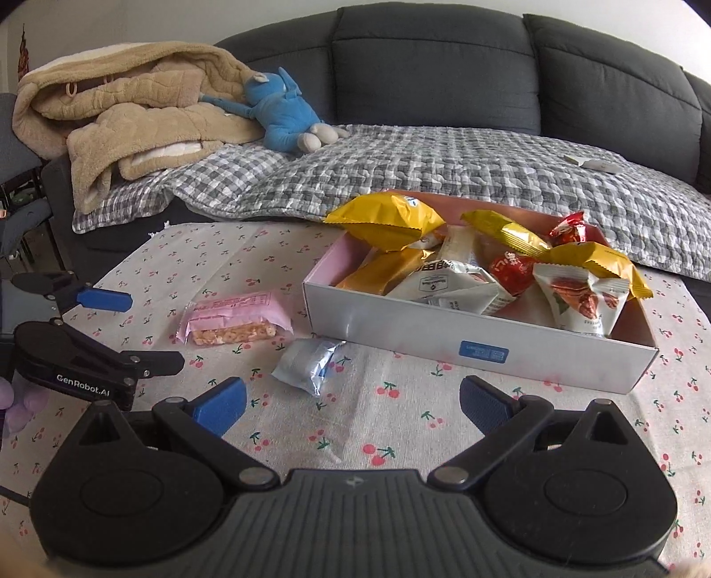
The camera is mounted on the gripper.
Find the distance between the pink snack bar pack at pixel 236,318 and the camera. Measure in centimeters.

Its depth is about 24.1 centimeters.

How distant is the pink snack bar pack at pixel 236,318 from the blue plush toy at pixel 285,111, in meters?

That's roughly 0.604 meters.

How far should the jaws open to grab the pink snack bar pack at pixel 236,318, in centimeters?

My estimate is 3.7 centimeters.

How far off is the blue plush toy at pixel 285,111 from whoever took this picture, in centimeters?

The blue plush toy at pixel 285,111 sits about 64.8 centimeters away.

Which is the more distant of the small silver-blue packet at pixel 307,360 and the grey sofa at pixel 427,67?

The grey sofa is further.

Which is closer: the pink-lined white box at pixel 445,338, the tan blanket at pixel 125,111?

The pink-lined white box is nearer.

